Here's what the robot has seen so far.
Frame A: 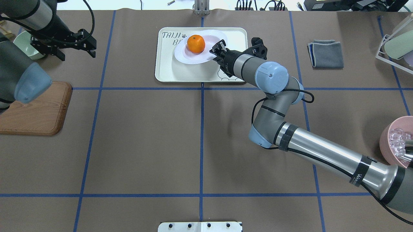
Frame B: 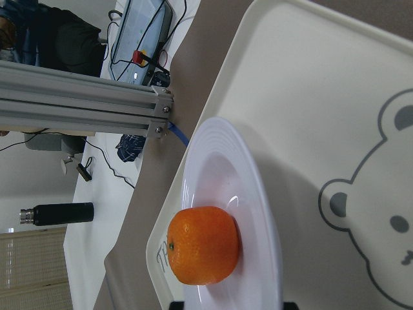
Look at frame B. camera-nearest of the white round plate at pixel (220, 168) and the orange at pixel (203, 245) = orange
